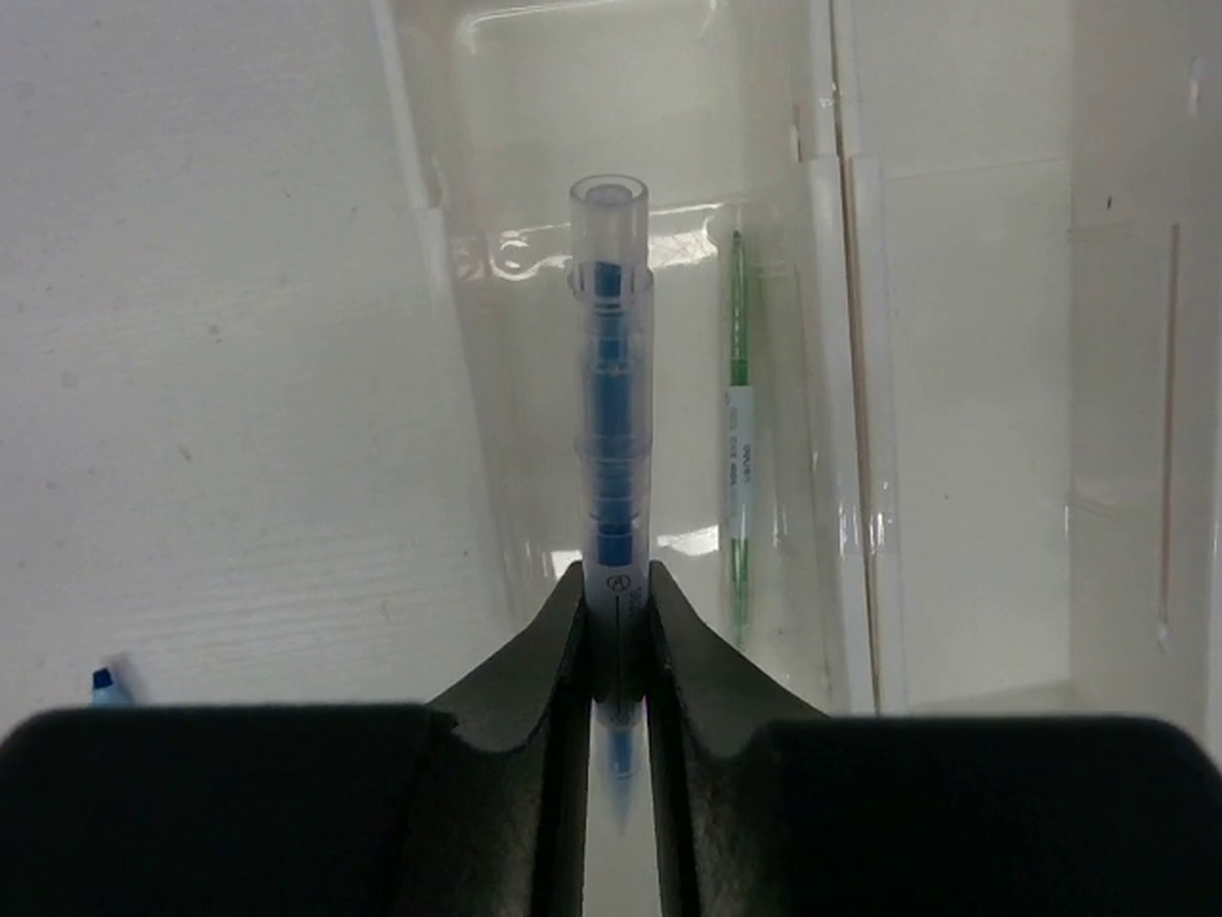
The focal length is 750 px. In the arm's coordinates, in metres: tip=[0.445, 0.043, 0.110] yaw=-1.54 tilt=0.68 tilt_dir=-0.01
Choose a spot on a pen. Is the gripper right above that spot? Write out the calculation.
Pen: at (739, 396)
Spot straight below the gripper: (618, 560)
Offset right in the picture ≈ 0.039 m
Offset up in the picture ≈ 0.024 m
Picture right, in the arm's axes = (cos(yaw), sin(yaw)) = (cos(-1.54), sin(-1.54)) = (0.031, -1.000)
Picture up, in the arm's axes = (-sin(yaw), cos(yaw)) = (1.000, 0.031)
Move = offset right × picture right + offset up × picture up = 0.039 × (0.031, -1.000) + 0.024 × (1.000, 0.031) = (0.025, -0.038) m
Goal = tip + move = (0.445, 0.043) + (0.025, -0.038) = (0.470, 0.005) m
Distance to move = √(0.025² + (-0.038)²) = 0.045 m
Lined up (within 0.02 m)? 0.045 ≥ 0.02, so no
